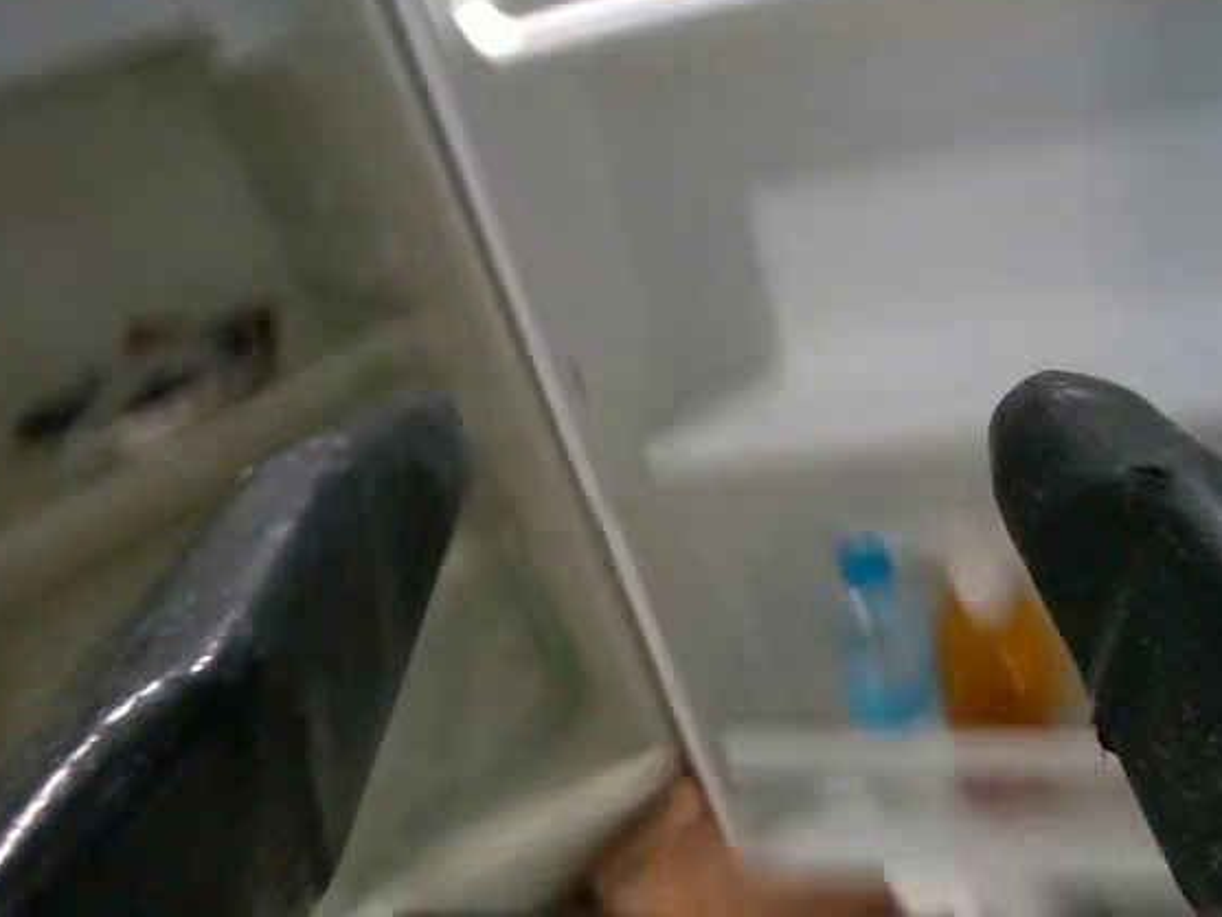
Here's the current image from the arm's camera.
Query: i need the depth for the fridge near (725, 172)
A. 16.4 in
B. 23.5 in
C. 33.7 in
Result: A. 16.4 in
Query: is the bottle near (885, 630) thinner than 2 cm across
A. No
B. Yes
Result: A. No
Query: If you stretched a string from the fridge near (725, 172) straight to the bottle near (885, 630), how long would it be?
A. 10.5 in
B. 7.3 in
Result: A. 10.5 in
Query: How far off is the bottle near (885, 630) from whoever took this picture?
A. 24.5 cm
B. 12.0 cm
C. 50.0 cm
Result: C. 50.0 cm
